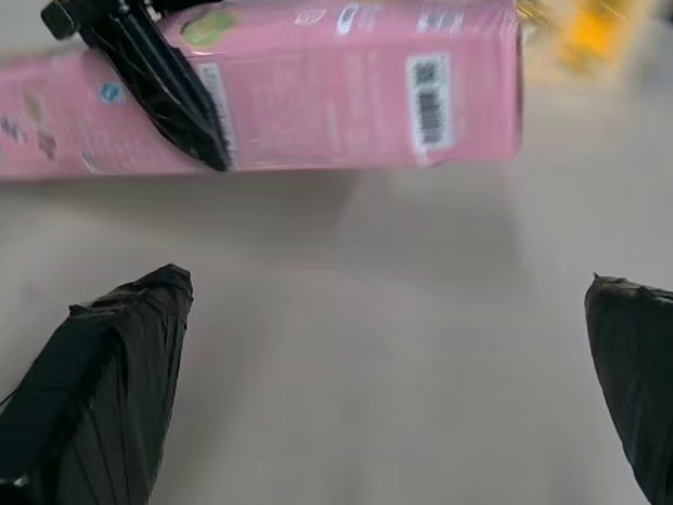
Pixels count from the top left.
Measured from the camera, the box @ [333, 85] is 9 inches away.
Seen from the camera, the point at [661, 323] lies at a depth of 3 inches.
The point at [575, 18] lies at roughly 18 inches from the camera.
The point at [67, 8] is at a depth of 9 inches.
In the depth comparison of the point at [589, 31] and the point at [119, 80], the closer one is the point at [119, 80].
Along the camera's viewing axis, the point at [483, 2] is 9 inches out.
